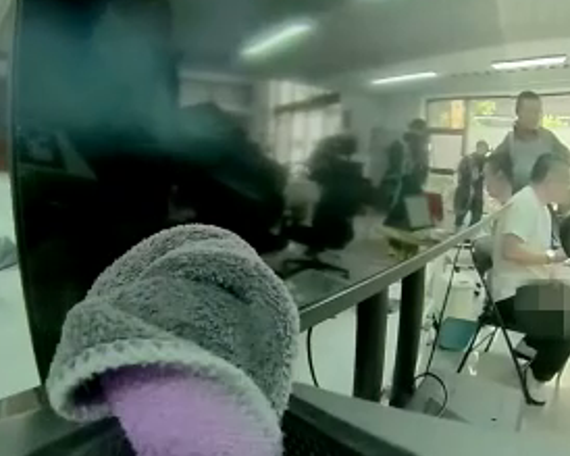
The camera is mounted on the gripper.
What's the camera depth reading for the point at (x=65, y=96) (cm)? A rough figure will do. Answer: Its depth is about 7 cm.
what's the gap in depth from the point at (x=46, y=140) to the point at (x=240, y=138)
I need it in cm. A rough figure will do. Answer: by 6 cm
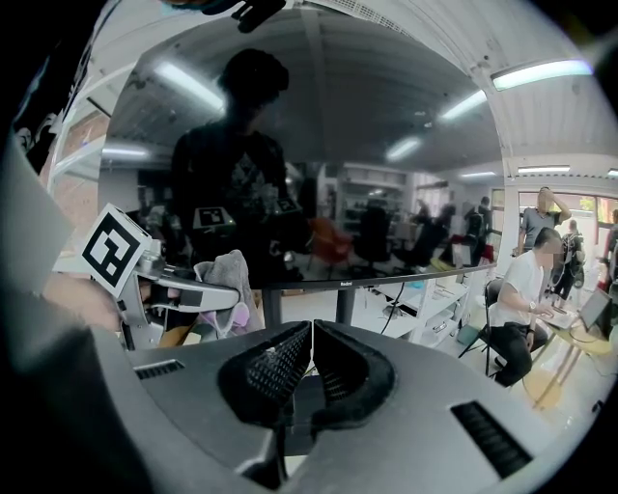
What's the camera depth reading for the TV screen located at (x=319, y=165) (cm)? A rough figure will do. Answer: Its depth is about 20 cm.
what's the gap in depth from the point at (x=178, y=296) to the point at (x=334, y=123)
I need it in cm. A rough figure will do. Answer: by 6 cm
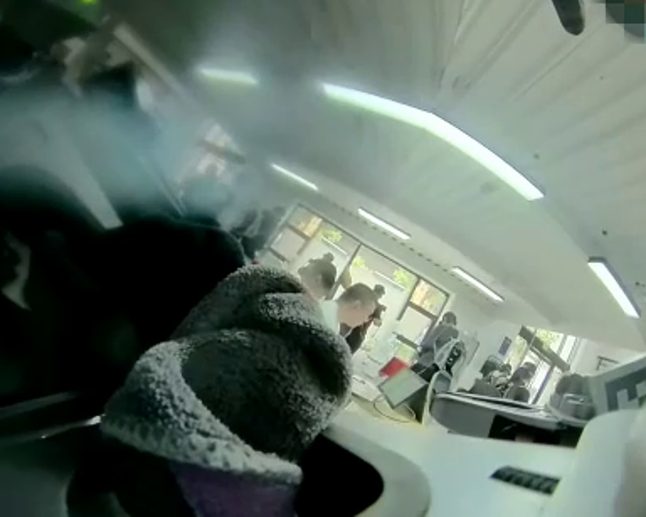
What's the camera depth reading for the point at (x=426, y=197) (cm)? A rough figure will do. Answer: Its depth is about 386 cm.
what's the gap in depth from the point at (x=399, y=411) to the point at (x=396, y=169)
I need it in cm. A rough figure will do. Answer: by 227 cm
